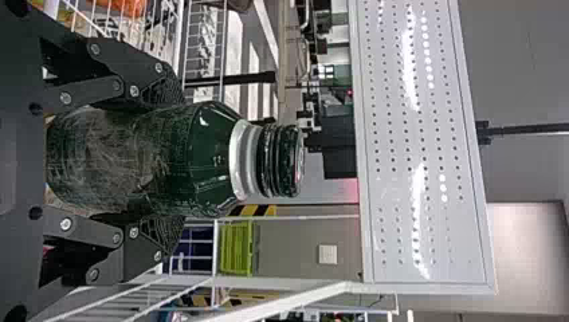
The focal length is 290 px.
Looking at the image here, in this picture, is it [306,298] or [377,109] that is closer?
[306,298]

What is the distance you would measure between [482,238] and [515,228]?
1.880 m

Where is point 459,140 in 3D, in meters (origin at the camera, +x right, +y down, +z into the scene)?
(0.278, -0.032, 0.472)

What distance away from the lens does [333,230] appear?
2053mm

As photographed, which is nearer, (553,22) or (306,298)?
(306,298)

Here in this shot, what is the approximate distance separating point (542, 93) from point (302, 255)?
207.4 centimetres

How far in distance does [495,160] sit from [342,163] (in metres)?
1.723

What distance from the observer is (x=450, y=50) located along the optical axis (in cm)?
50.5

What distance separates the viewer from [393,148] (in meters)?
0.482

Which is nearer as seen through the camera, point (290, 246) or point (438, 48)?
point (438, 48)

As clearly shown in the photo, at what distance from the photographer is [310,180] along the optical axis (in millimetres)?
2200

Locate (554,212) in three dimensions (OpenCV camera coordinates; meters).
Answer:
(1.710, 0.340, 1.858)

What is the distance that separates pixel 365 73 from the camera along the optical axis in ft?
1.686

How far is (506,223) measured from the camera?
1.885 metres

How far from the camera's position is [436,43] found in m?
0.511

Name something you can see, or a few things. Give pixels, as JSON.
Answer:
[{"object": "ridged black cap", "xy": [279, 161]}, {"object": "dark green bottle", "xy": [214, 161]}, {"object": "pale ring", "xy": [246, 160]}]

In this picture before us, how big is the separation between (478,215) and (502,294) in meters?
1.864

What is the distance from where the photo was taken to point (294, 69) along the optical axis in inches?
313.00
